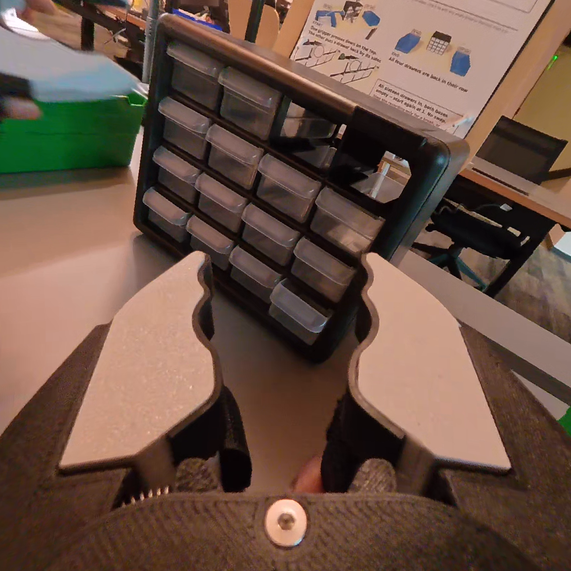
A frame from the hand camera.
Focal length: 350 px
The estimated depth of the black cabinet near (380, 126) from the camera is 0.229 meters.
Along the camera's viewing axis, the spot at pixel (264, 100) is 0.271 meters out.
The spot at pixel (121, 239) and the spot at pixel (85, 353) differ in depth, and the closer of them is the spot at pixel (85, 353).
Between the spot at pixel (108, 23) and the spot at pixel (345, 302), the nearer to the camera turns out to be the spot at pixel (345, 302).
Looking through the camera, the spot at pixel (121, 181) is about 0.487 meters away.
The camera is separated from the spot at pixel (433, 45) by 0.445 meters.
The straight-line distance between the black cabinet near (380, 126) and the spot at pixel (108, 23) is 2.809 meters.
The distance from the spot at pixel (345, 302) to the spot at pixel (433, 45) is 0.382 meters.
